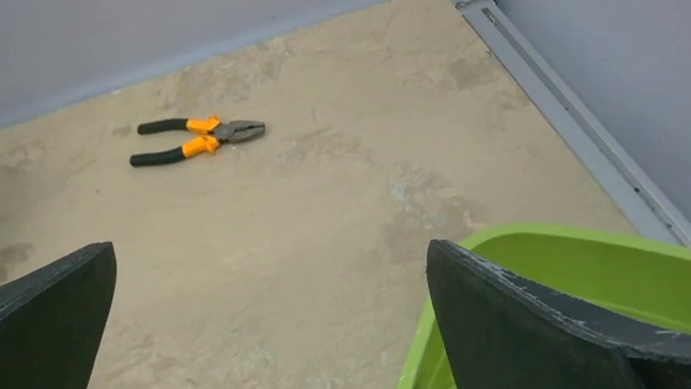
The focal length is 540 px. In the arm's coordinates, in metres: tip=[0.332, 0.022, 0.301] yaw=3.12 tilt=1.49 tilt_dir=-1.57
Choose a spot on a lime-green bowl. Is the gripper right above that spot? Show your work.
Lime-green bowl: pixel (605, 250)
Where the gripper would land: below the image
Error right in the image ~ 0.167 m
Error up in the image ~ 0.094 m
Image right, in the arm's axes = (cos(yaw), sin(yaw)) = (cos(3.12), sin(3.12)) = (-1.000, 0.022)
Image up, in the arm's axes = (-sin(yaw), cos(yaw)) = (-0.022, -1.000)
Move = error right * image right + error up * image up = 0.167 * (-1.000, 0.022) + 0.094 * (-0.022, -1.000) = (-0.169, -0.090) m
Target = tip + move = (0.332, 0.022) + (-0.169, -0.090) = (0.163, -0.068) m
Distance to move = sqrt((-0.169)**2 + (-0.090)**2) = 0.191 m
Lined up (within 0.02 m)? 0.191 >= 0.02, so no
